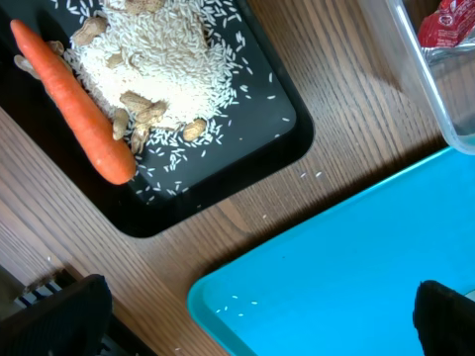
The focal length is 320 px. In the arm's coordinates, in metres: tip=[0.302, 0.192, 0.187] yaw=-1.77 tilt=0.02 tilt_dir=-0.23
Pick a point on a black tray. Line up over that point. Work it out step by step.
Black tray: at (265, 141)
Spot straight below the gripper: (262, 120)
Offset right in the image ≈ 0.003 m
Offset up in the image ≈ -0.019 m
Image right, in the arm's axes = (cos(yaw), sin(yaw)) = (cos(-1.77), sin(-1.77)) = (-0.198, -0.980)
Image up, in the arm's axes = (-sin(yaw), cos(yaw)) = (0.980, -0.198)
Move = offset right × image right + offset up × image up = 0.003 × (-0.198, -0.980) + (-0.019) × (0.980, -0.198) = (-0.019, 0.001) m
Target = tip + move = (0.302, 0.192) + (-0.019, 0.001) = (0.283, 0.193) m
Distance to move = √((-0.019)² + 0.001²) = 0.019 m
Lined up before the move (within 0.02 m)? 0.019 < 0.02, so yes
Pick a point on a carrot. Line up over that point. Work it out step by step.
Carrot: at (109, 154)
Spot straight below the gripper: (262, 120)
Offset right in the image ≈ -0.122 m
Offset up in the image ≈ -0.023 m
Image right, in the arm's axes = (cos(yaw), sin(yaw)) = (cos(-1.77), sin(-1.77)) = (-0.198, -0.980)
Image up, in the arm's axes = (-sin(yaw), cos(yaw)) = (0.980, -0.198)
Move = offset right × image right + offset up × image up = -0.122 × (-0.198, -0.980) + (-0.023) × (0.980, -0.198) = (0.002, 0.124) m
Target = tip + move = (0.302, 0.192) + (0.002, 0.124) = (0.304, 0.316) m
Distance to move = √(0.002² + 0.124²) = 0.124 m
Lined up before the move (within 0.02 m)? 0.124 ≥ 0.02, so no
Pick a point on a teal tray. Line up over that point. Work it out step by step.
Teal tray: at (465, 222)
Spot straight below the gripper: (262, 120)
Offset right in the image ≈ 0.199 m
Offset up in the image ≈ -0.098 m
Image right, in the arm's axes = (cos(yaw), sin(yaw)) = (cos(-1.77), sin(-1.77)) = (-0.198, -0.980)
Image up, in the arm's axes = (-sin(yaw), cos(yaw)) = (0.980, -0.198)
Move = offset right × image right + offset up × image up = 0.199 × (-0.198, -0.980) + (-0.098) × (0.980, -0.198) = (-0.135, -0.176) m
Target = tip + move = (0.302, 0.192) + (-0.135, -0.176) = (0.167, 0.016) m
Distance to move = √((-0.135)² + (-0.176)²) = 0.222 m
Lined up before the move (within 0.02 m)? 0.222 ≥ 0.02, so no
